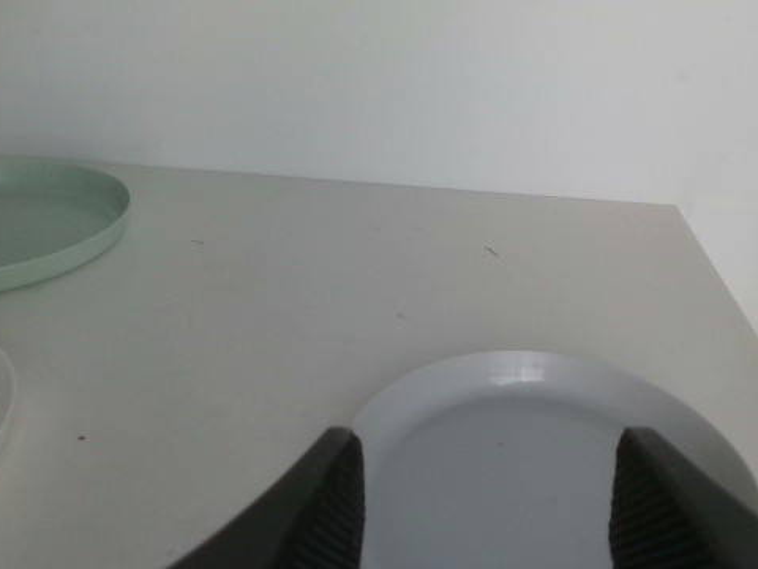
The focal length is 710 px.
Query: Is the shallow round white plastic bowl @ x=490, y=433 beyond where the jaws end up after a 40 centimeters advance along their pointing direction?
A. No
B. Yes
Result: A
